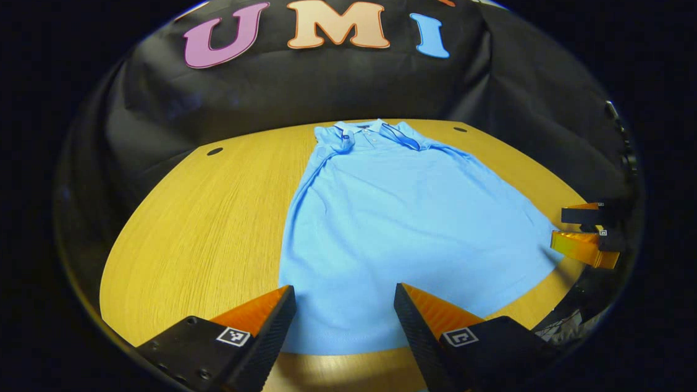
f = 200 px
Please report the distance between the lens and the spot at pixel (270,279). Answer in centimetres. No need to be exact. Tell me briefly. -> I'd say 16 cm.
Which of the spot at pixel (351,158) or the spot at pixel (272,80) is the shorter distance from the camera? Tell me briefly. -> The nearer one is the spot at pixel (351,158).
What's the range from the camera to the spot at pixel (286,156)? Answer in centimetres. No need to be exact. Tell me briefly. -> It's about 39 cm away.
What's the depth to the spot at pixel (500,141)? Answer in centimetres. No need to be exact. Tell me briefly. -> Looks like 51 cm.
